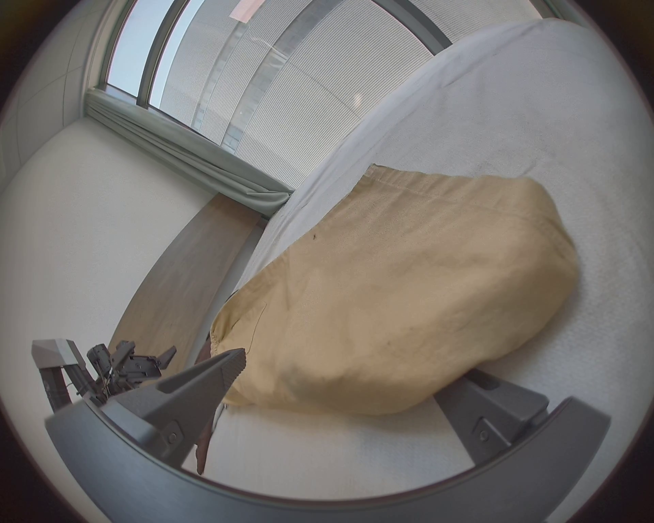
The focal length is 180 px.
[request] Can you tell how far the surface at 287,212 is from the camera (cm)? Digits only.
[reply] 75.3
[request] What is the direct line distance between the surface at 247,235 and the surface at 287,212 (cm)? Digits only.
[reply] 58.0
[request] Which is the far one, the surface at 183,259 or the surface at 252,127?
[reply] surface at 252,127
[request] checking depth order, the surface at 247,235 or the surface at 325,351 nearer the camera?
[reply] surface at 325,351
[request] Based on this photo, what's the distance between the surface at 247,127 and the surface at 252,127 (cm)? Digits only.
[reply] 4.2
[request] Estimate the distance from the camera to the surface at 195,250. In cm, please. Digits only.
[reply] 90.4
